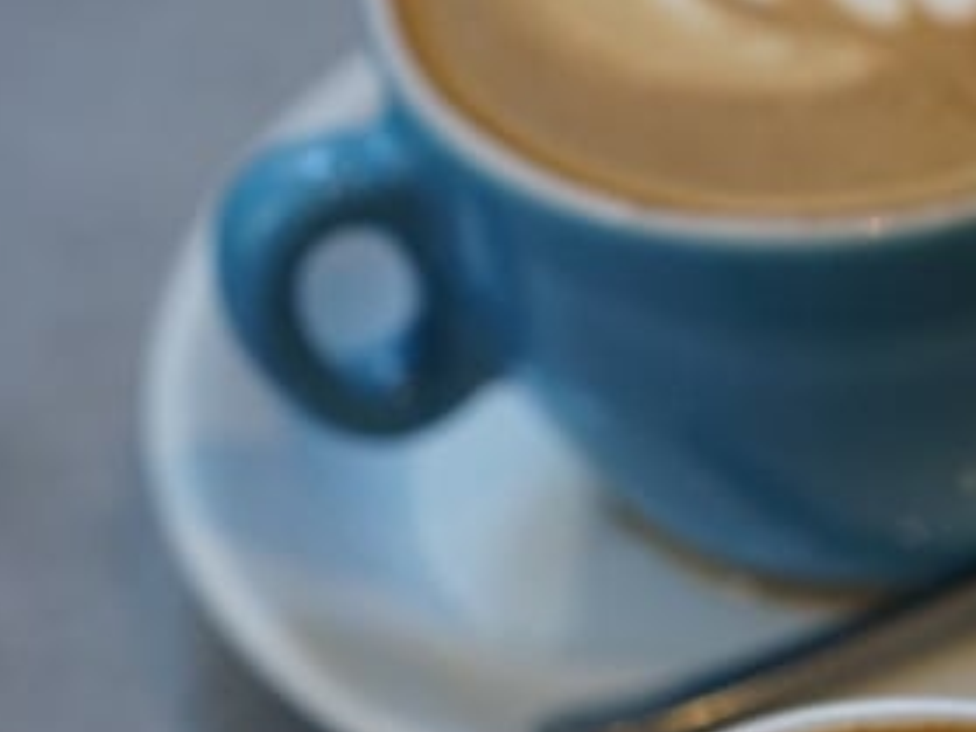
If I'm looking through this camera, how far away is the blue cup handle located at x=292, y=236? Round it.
44 cm
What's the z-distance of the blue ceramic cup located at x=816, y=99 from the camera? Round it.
43 cm
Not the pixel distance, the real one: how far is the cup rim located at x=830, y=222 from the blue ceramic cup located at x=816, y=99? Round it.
2 cm
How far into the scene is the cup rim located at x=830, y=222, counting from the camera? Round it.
42 cm
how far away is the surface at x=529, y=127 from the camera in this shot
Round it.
43 cm
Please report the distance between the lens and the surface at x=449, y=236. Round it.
44 cm
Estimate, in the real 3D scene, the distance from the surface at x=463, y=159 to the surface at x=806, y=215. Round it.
4 cm
